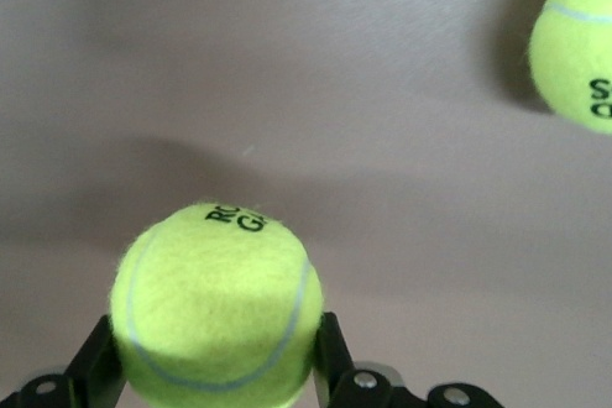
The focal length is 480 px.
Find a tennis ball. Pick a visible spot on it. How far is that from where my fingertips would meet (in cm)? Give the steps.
Where the fingertips would meet: at (218, 334), depth ≈ 16.4 cm
Tennis ball: at (218, 303), depth ≈ 11.7 cm
Forward = object depth - fingertip depth = 11.7 - 16.4 = -4.7 cm
Right of the fingertips ≈ 0.3 cm
Down from the fingertips ≈ -2.5 cm
Distance = √(forward² + right² + down²) = √((-4.7)² + 0.3² + (-2.5)²) = 5.3 cm
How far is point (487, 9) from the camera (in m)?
0.195
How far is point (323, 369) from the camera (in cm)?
12.7
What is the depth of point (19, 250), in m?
0.246
